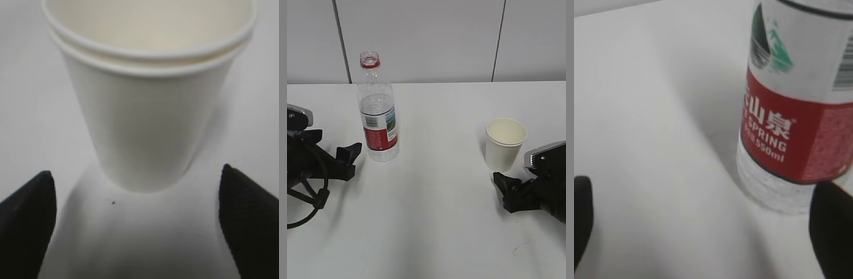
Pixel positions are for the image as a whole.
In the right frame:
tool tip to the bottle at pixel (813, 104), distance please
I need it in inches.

2.1 inches

